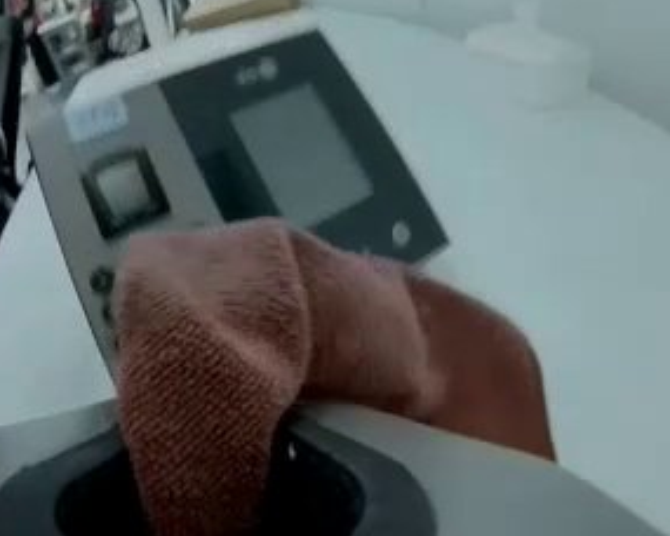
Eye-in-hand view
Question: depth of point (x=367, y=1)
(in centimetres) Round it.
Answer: About 63 centimetres.

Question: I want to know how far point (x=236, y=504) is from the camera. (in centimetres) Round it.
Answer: About 8 centimetres.

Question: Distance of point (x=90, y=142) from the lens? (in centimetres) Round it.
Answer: About 10 centimetres.

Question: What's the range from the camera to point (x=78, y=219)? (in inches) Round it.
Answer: About 4 inches.

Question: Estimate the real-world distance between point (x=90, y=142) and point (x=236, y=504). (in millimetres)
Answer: About 127 millimetres.

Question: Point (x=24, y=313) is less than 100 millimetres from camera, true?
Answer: Nope.

